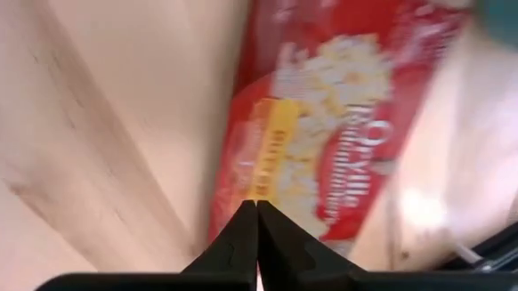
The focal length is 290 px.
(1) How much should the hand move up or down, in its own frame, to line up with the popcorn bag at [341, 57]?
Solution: Go 5.4 centimetres up.
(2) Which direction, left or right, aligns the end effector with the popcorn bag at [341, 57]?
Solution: right
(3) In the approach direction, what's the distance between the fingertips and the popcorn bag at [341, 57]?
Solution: 2.3 centimetres or so.
